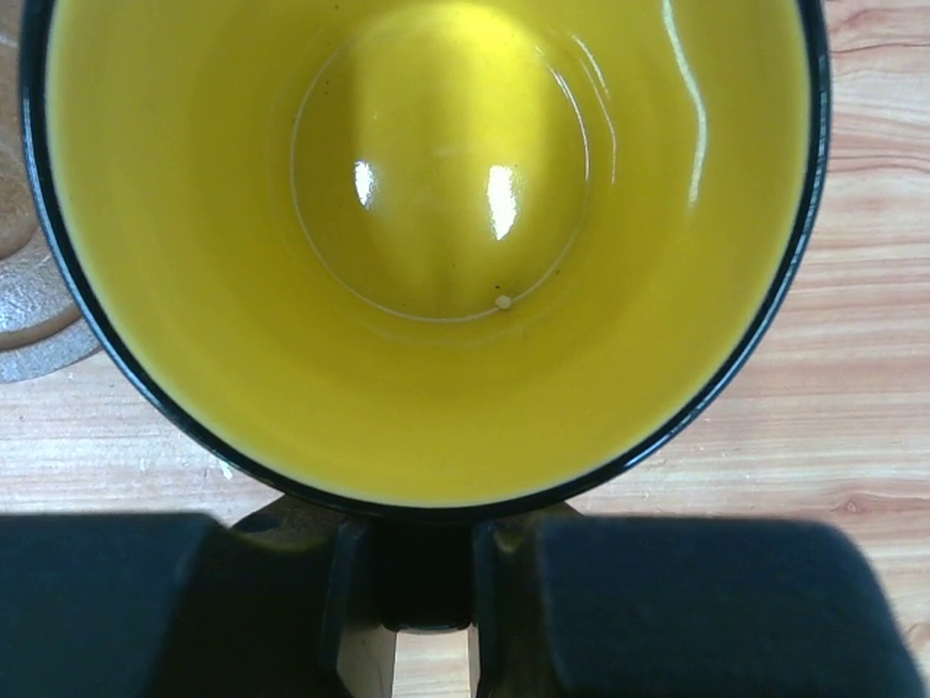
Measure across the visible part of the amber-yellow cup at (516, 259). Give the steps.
Physical size ≈ 10.0 cm
Edges: (58, 259), (798, 259)
Size in the image = 798 - 58 = 740 px
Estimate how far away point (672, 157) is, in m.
0.111
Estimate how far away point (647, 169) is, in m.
0.120
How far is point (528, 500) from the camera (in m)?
0.077
